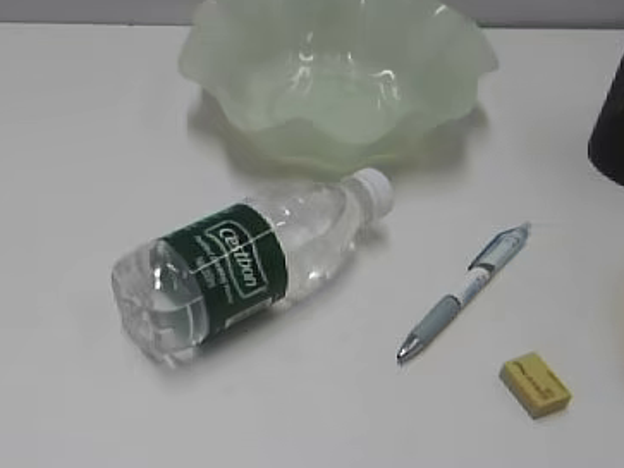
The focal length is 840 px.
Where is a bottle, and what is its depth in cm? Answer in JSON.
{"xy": [263, 253], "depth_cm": 44.1}
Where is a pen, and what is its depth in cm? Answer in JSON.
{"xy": [507, 241], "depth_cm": 51.8}
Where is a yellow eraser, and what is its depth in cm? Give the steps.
Position in the image: (526, 375)
Opposite edges: (515, 360), (555, 410)
Apparent size = √((555 − 515)² + (410 − 360)²) = 64 px
Physical size ≈ 3.3 cm
Distance from the camera = focal length × physical size ÷ apparent size = 840 × 3.3 ÷ 64 = 43.3 cm
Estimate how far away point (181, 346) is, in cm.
43.6
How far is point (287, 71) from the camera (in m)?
0.63
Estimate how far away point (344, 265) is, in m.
0.51
